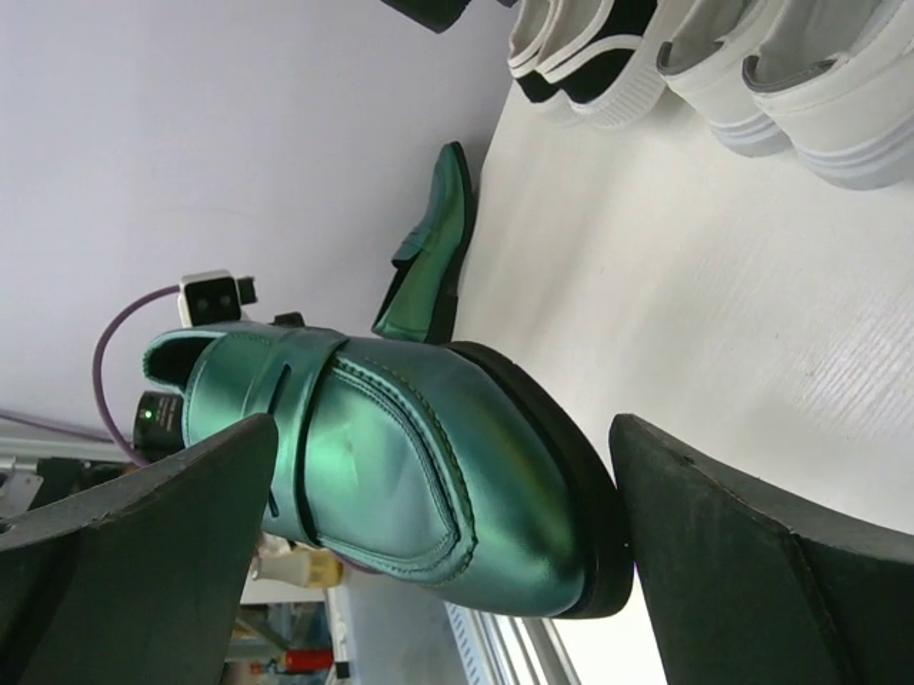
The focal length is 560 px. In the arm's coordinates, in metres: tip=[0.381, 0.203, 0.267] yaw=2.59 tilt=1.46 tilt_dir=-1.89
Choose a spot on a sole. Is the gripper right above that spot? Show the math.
Sole: pixel (601, 520)
Where the gripper would land: (442, 423)
Offset right in the image: about 0.027 m
Offset up in the image: about -0.027 m
Image right, in the arm's axes = (cos(yaw), sin(yaw)) = (cos(2.59), sin(2.59)) = (-0.852, 0.524)
Image up, in the arm's axes = (-sin(yaw), cos(yaw)) = (-0.524, -0.852)
Move = offset right * image right + offset up * image up = 0.027 * (-0.852, 0.524) + (-0.027) * (-0.524, -0.852) = (-0.009, 0.037) m
New position = tip + move = (0.381, 0.203) + (-0.009, 0.037) = (0.372, 0.240) m
Length of the move = sqrt((-0.009)^2 + 0.037^2) = 0.038 m
Lined up (within 0.02 m)? 0.038 >= 0.02, so no
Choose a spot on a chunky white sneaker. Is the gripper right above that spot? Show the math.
Chunky white sneaker: pixel (830, 74)
Where the gripper would land: (442, 423)
Offset right in the image: about 0.062 m
Offset up in the image: about 0.146 m
Image right, in the arm's axes = (cos(yaw), sin(yaw)) = (cos(2.59), sin(2.59)) = (-0.852, 0.524)
Image up, in the arm's axes = (-sin(yaw), cos(yaw)) = (-0.524, -0.852)
Move = offset right * image right + offset up * image up = 0.062 * (-0.852, 0.524) + 0.146 * (-0.524, -0.852) = (-0.129, -0.092) m
New position = tip + move = (0.381, 0.203) + (-0.129, -0.092) = (0.252, 0.111) m
Length of the move = sqrt((-0.129)^2 + (-0.092)^2) = 0.158 m
Lined up (within 0.02 m)? 0.158 >= 0.02, so no
